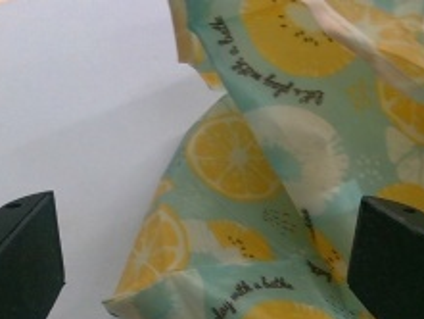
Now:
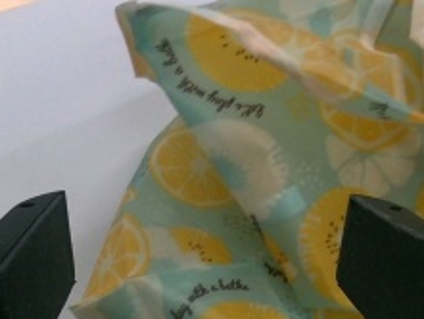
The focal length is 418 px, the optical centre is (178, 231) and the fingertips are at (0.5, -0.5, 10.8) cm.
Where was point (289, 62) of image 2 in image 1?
[363, 41]
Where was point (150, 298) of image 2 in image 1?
[190, 295]
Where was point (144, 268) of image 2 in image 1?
[184, 262]
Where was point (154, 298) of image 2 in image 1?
[194, 295]
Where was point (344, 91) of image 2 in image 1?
[422, 74]
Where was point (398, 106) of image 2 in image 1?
out of view
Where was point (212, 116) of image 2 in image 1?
[268, 101]
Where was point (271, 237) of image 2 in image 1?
[323, 233]
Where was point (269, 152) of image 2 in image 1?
[328, 142]
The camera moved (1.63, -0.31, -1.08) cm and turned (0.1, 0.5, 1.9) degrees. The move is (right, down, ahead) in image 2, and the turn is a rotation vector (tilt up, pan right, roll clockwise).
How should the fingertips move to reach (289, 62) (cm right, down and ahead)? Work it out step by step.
Match in image 1: (363, 41)
Lens distortion: small
Corrected for the turn = (363, 41) rotated by (-0.1, -0.5, -1.9) degrees = (352, 37)
Parallax in x = 352 − 289 = 63 px
Pixels from centre = 352 − 178 = 174 px
Depth = (focal length × move right − pixels from centre × move ahead) ÷ parallax = (418 × 1.63 − 174 × (-1.08)) ÷ 63 = (681.34 − (-187.92)) ÷ 63 = 869.26 ÷ 63 = 13.8 cm
Right of the camera = (x − centre x) × depth ÷ focal length = (289 − 178) × 13.8 ÷ 418 = 3.7 cm
Down from the camera = (y − centre y) × depth ÷ focal length = (62 − 231) × 13.8 ÷ 418 = -5.6 cm
From the fingertips = (right, down, depth) − fingertips = (3.7, -5.6, 13.8) − (0.5, -0.5, 10.8) = (3.2, -5.1, 3.0) cm
Would the fingertips close on that exact spot? no
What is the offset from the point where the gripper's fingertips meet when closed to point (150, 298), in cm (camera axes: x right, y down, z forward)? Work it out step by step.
Match in image 1: (190, 295)
Lens distortion: small
Corrected for the turn = (190, 295) rotated by (-0.1, -0.5, -1.9) degrees = (188, 295)
Parallax in x = 188 − 150 = 38 px
Pixels from centre = 188 − 178 = 10 px
Depth = (focal length × move right − pixels from centre × move ahead) ÷ parallax = (418 × 1.63 − 10 × (-1.08)) ÷ 38 = (681.34 − (-10.8)) ÷ 38 = 692.14 ÷ 38 = 18.2 cm
Right of the camera = (x − centre x) × depth ÷ focal length = (150 − 178) × 18.2 ÷ 418 = -1.2 cm
Down from the camera = (y − centre y) × depth ÷ focal length = (298 − 231) × 18.2 ÷ 418 = 2.9 cm
From the fingertips = (right, down, depth) − fingertips = (-1.2, 2.9, 18.2) − (0.5, -0.5, 10.8) = (-1.7, 3.4, 7.4) cm
Would the fingertips close on that exact spot? no
